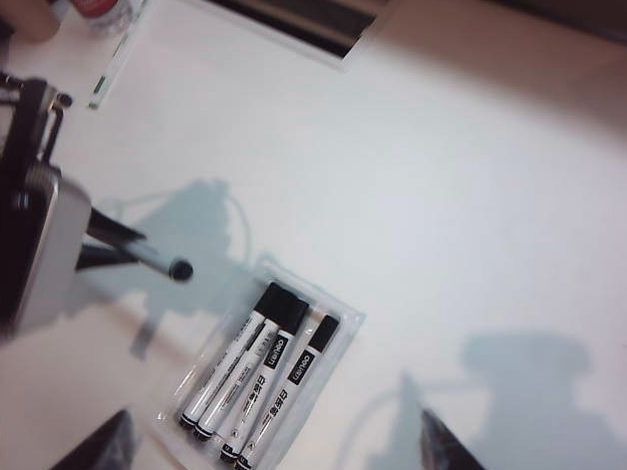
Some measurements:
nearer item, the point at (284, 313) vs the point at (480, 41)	The point at (284, 313)
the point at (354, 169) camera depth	468 mm
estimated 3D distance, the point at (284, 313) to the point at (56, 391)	238 mm
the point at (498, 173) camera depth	434 mm
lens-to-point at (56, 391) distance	440 mm
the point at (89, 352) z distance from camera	450 mm
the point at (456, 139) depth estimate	457 mm
